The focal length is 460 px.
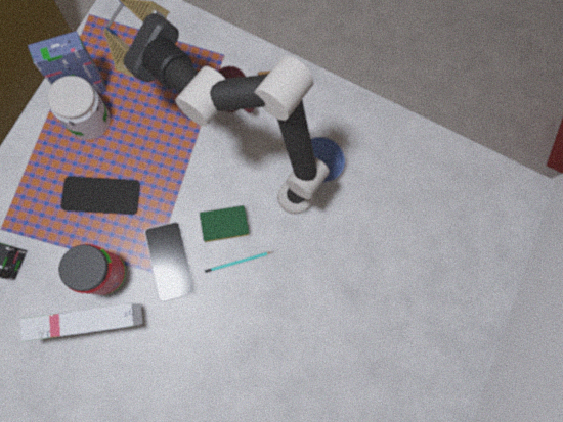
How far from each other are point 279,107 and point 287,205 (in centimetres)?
38.5

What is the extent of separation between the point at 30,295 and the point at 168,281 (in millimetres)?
266

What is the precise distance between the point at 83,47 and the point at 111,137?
196mm

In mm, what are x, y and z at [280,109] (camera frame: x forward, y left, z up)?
(587, 1, 128)

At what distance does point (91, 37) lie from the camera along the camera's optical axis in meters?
1.01

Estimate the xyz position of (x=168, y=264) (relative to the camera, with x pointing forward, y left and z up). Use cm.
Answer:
(92.4, 22.7, -10.7)

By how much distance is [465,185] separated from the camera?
1041 mm

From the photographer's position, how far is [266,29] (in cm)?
183.7

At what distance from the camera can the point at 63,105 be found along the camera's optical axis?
853 millimetres

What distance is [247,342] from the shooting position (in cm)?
91.9

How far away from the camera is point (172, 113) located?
997 mm

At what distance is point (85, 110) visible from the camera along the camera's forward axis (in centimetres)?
85.7

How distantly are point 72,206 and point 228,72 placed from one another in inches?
16.60

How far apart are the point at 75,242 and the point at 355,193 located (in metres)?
0.59

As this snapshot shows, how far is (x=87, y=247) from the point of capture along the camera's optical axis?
78.1 cm

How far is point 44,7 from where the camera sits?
1342 mm

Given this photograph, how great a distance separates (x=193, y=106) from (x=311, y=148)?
0.21m

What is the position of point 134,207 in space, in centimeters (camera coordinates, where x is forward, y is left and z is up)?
(93.8, 29.9, 0.6)
